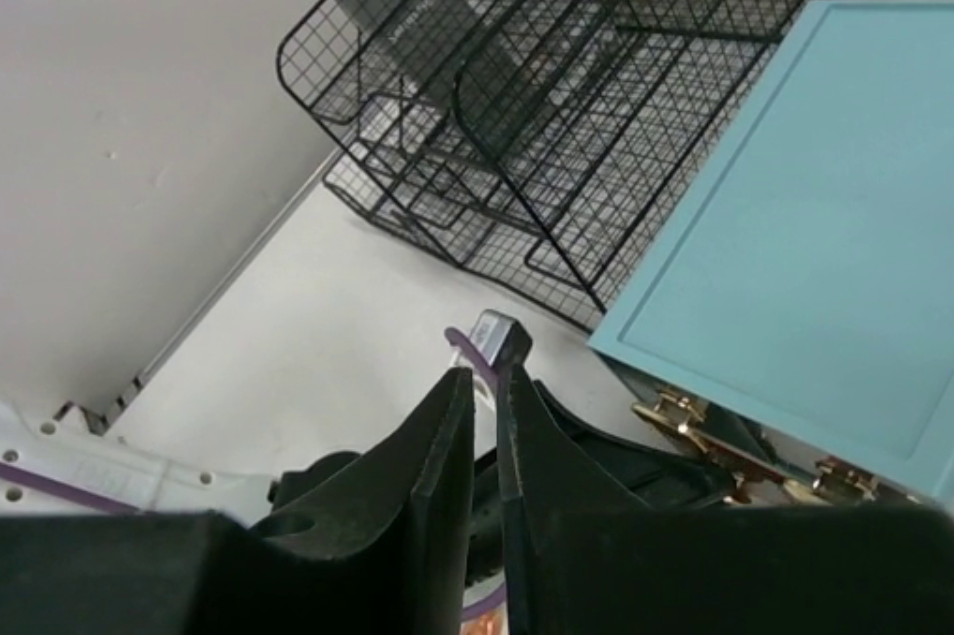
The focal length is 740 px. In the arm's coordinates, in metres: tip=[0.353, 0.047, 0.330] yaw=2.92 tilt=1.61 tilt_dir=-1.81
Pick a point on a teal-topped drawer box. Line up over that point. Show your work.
Teal-topped drawer box: pixel (870, 278)
Where the gripper would land: (725, 614)
Gap right in the image ~ 0.085 m
Gap up in the image ~ 0.113 m
Image right, in the arm's axes = (cos(yaw), sin(yaw)) = (cos(2.92), sin(2.92)) = (-0.976, 0.220)
Image up, in the arm's axes = (-sin(yaw), cos(yaw)) = (-0.220, -0.976)
Move = gap right * image right + gap up * image up = 0.085 * (-0.976, 0.220) + 0.113 * (-0.220, -0.976) = (-0.108, -0.092) m
Goal = tip + move = (0.353, 0.047) + (-0.108, -0.092) = (0.245, -0.045) m
Length of the move = sqrt((-0.108)**2 + (-0.092)**2) = 0.142 m
Lined up already (within 0.02 m)? 0.142 >= 0.02, so no
